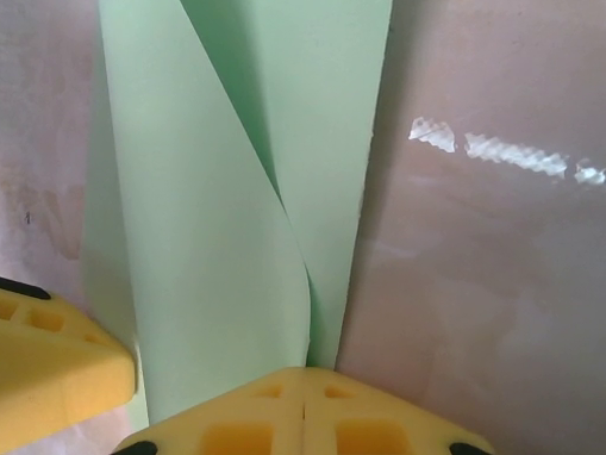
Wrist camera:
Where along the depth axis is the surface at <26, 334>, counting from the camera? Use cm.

12.2

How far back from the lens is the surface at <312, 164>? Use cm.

8.3

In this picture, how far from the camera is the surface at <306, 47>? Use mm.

80

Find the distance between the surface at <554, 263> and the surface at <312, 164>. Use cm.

4.1

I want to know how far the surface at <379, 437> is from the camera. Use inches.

2.8

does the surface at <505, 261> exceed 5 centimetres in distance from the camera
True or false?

true

